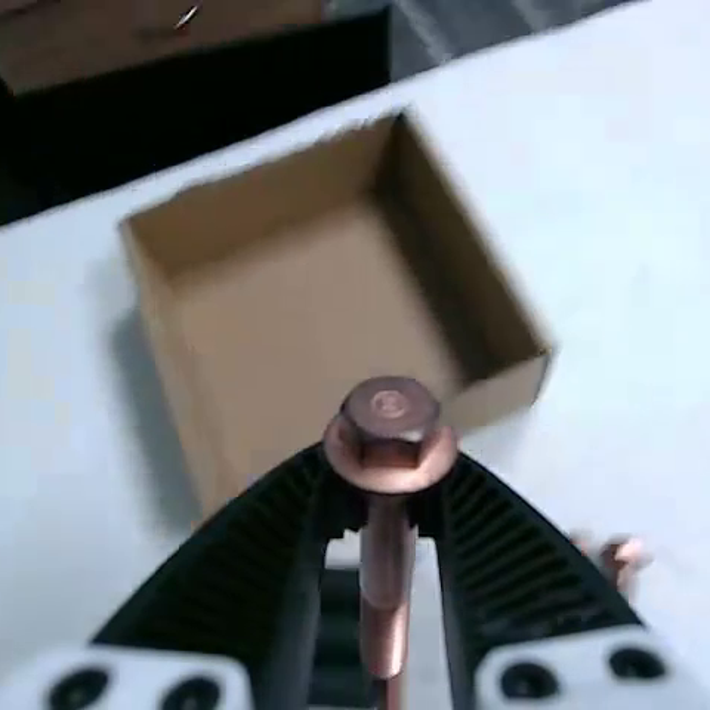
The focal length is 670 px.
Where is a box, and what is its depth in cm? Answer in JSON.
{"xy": [321, 269], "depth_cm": 39.2}
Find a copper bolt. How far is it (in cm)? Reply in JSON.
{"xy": [388, 444], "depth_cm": 11.6}
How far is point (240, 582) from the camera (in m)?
0.094
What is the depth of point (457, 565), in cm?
9.9
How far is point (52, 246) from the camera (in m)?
0.410
